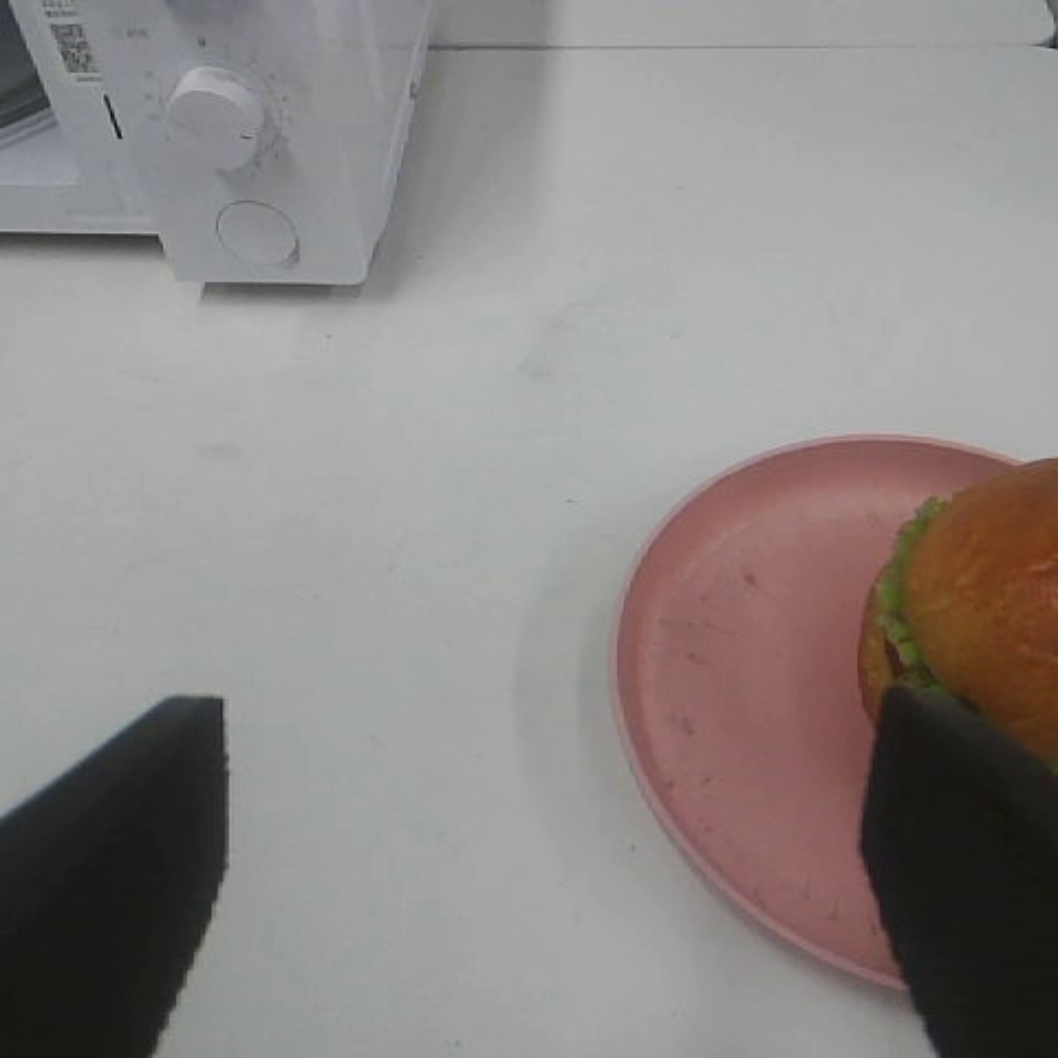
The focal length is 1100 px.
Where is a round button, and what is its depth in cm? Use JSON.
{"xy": [254, 232], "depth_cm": 50.2}
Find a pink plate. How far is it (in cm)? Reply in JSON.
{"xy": [746, 726], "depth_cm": 37.8}
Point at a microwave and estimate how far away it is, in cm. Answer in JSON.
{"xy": [230, 131], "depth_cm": 44.3}
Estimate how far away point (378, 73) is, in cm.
52.4
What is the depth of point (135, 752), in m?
0.100
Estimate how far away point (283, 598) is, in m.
0.428
